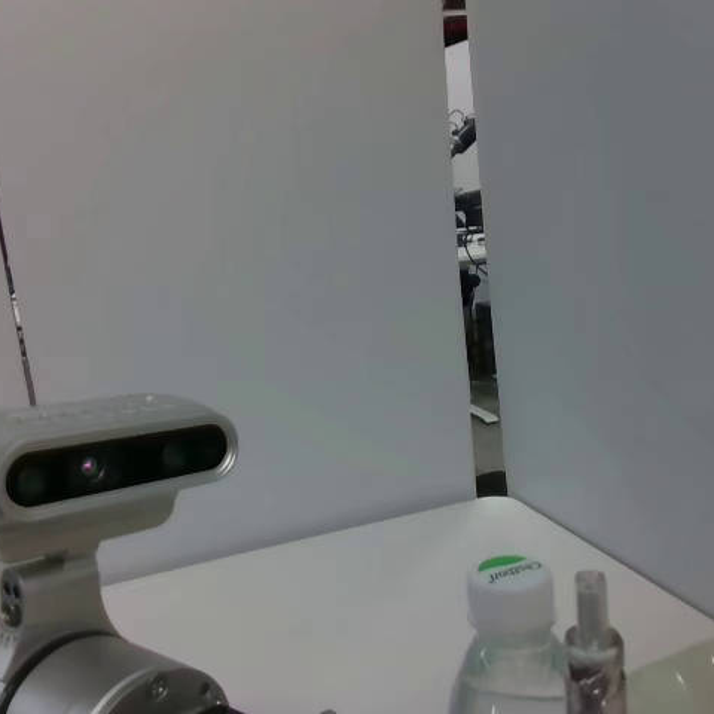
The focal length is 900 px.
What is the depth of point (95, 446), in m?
0.24
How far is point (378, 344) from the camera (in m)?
0.85
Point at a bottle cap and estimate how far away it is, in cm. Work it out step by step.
Pixel: (510, 591)
Edges: (467, 598), (552, 591)
Span in pixels = sqrt((552 - 467)^2 + (598 - 591)^2) = 85 px
Physical span: about 3.1 cm
Distance = focal length * physical span / span in pixels = 900 * 3.1 / 85 = 32.8 cm
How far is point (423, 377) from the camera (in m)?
0.87
